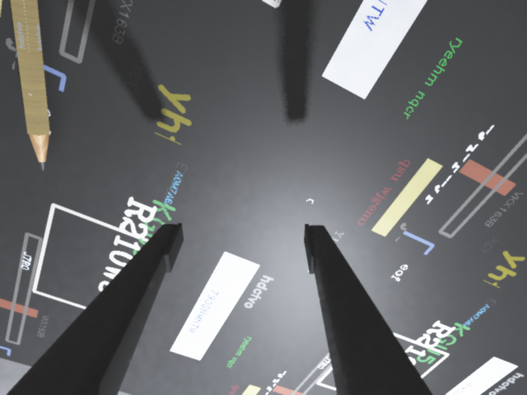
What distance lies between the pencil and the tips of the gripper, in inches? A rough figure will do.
~5in.

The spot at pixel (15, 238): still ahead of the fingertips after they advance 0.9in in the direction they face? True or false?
True.

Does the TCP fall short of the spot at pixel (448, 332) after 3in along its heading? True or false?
False.

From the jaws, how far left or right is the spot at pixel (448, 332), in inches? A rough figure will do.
6in to the right.

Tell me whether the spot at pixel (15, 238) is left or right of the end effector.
Left.

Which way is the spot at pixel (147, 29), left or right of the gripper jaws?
Left.

